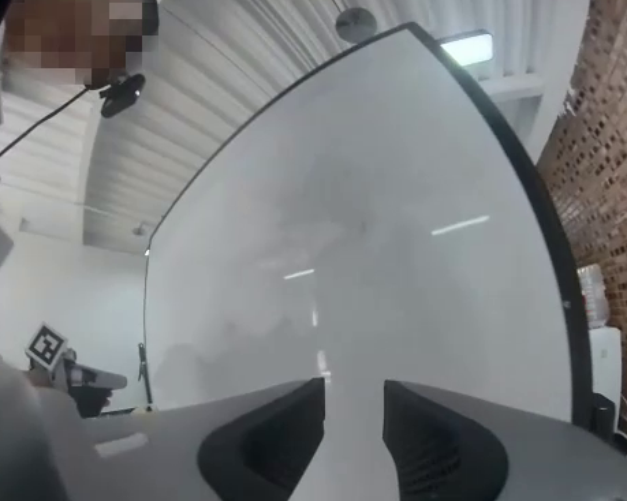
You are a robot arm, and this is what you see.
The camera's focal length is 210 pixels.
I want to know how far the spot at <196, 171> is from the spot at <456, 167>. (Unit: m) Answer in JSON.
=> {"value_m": 2.399}
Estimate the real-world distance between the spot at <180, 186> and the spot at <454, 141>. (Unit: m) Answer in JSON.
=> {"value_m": 2.684}
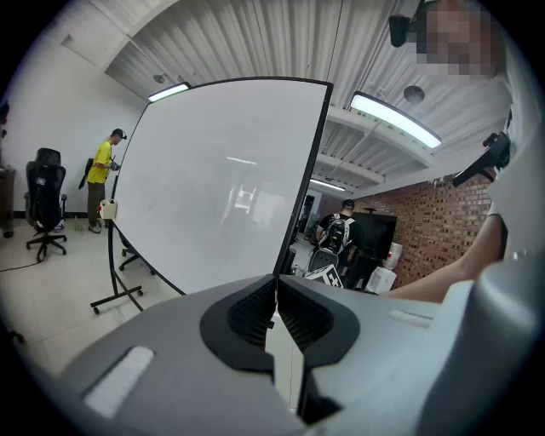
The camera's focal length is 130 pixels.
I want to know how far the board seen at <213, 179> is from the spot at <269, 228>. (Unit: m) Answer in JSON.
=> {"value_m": 0.231}
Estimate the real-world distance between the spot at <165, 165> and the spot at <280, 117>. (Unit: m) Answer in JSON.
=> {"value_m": 0.478}
